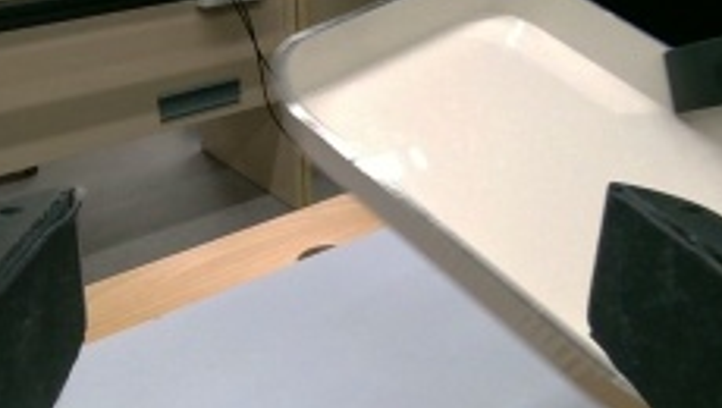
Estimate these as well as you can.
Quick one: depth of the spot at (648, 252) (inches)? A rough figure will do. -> 4 in
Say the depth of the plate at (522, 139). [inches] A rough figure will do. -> 9 in
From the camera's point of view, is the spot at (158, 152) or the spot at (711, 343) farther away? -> The spot at (158, 152)
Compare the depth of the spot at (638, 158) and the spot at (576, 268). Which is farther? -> The spot at (638, 158)
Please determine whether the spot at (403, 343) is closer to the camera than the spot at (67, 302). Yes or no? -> No
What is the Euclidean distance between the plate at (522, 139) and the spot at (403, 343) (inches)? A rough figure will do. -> 8 in
